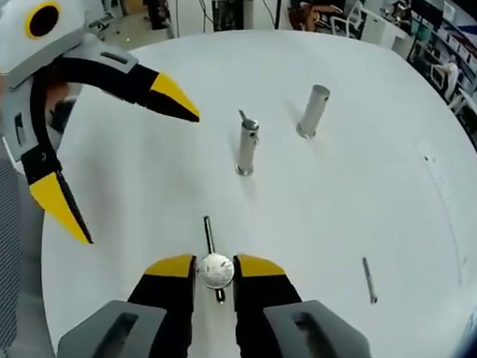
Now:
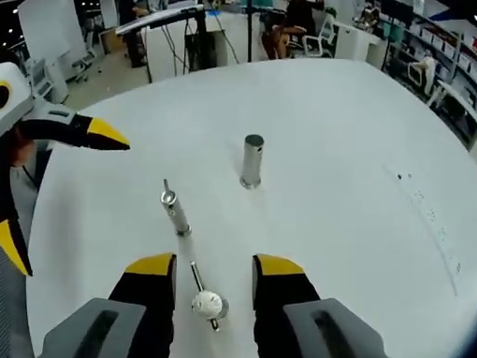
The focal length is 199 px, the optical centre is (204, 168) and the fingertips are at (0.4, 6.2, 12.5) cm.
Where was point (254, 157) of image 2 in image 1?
[319, 106]
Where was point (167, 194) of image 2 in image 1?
[249, 122]
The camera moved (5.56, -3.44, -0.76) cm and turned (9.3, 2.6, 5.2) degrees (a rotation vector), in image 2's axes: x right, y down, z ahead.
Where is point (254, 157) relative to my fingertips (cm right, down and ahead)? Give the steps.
In image 1: (319, 106)
Lens distortion: too large to triangulate
Depth by eye ≈ 19.7 cm
Right of the camera ≈ 5.1 cm
Down from the camera ≈ -1.1 cm
Offset = (right, down, depth) − fingertips = (5.1, -1.1, 19.7) − (0.4, 6.2, 12.5) = (4.7, -7.3, 7.2) cm
Between the fingers? no
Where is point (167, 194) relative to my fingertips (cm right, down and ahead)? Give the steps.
In image 1: (249, 122)
Lens distortion: small
With the camera's turn undone = (249, 122) rotated by (-9.3, -2.6, -5.2) degrees = (236, 152)
Shift in x = 236 − 167 = 69 px
Pixels from centre = 236 − 204 = 32 px
Depth = (focal length × move right − pixels from centre × move ahead) ÷ shift = (199 × 5.56 − 32 × (-0.76)) ÷ 69 = (1106.44 − (-24.32)) ÷ 69 = 1130.76 ÷ 69 = 16.4 cm
Right of the camera = (x − centre x) × depth ÷ focal length = (167 − 204) × 16.4 ÷ 199 = -3.0 cm
Down from the camera = (y − centre y) × depth ÷ focal length = (194 − 168) × 16.4 ÷ 199 = 2.1 cm
Offset = (right, down, depth) − fingertips = (-3.0, 2.1, 16.4) − (0.4, 6.2, 12.5) = (-3.4, -4.1, 3.9) cm
Between the fingers? no
